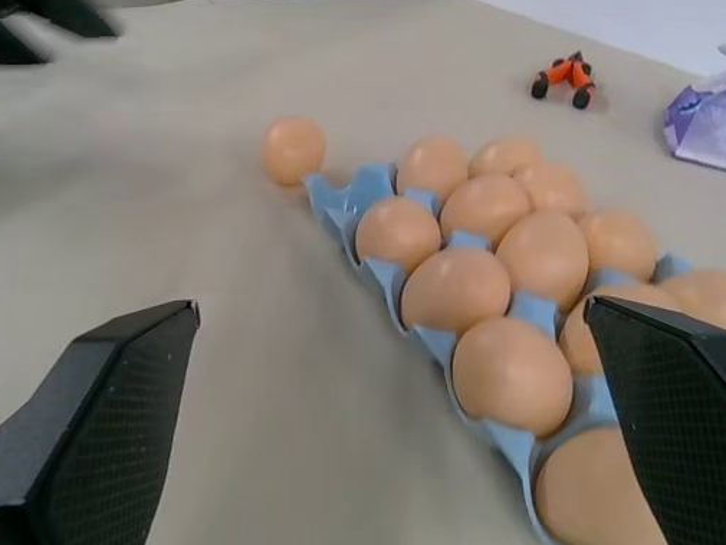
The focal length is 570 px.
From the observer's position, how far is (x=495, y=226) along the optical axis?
278 mm

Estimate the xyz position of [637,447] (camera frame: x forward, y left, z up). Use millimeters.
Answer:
(85, -41, -27)

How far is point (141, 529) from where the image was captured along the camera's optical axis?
0.247 ft

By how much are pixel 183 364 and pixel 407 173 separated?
24.9cm

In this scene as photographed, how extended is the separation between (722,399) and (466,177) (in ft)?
0.888

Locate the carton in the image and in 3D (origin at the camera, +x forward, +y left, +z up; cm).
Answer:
(347, 199), at (31.8, 0.9, 4.1)

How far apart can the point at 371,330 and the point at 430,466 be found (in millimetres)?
83

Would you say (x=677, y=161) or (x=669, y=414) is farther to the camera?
(x=677, y=161)

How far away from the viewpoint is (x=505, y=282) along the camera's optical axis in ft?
0.809

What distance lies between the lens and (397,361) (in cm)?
26.3

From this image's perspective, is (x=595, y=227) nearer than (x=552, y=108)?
Yes

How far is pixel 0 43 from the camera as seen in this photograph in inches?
12.02

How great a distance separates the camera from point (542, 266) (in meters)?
0.256

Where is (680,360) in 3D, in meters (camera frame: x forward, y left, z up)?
(0.074, -0.042, -0.012)

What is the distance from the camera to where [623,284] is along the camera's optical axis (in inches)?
9.63

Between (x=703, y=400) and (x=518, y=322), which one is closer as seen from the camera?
(x=703, y=400)

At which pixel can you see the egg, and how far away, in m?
[292,150], 0.341 m

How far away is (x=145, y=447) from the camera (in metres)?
0.077
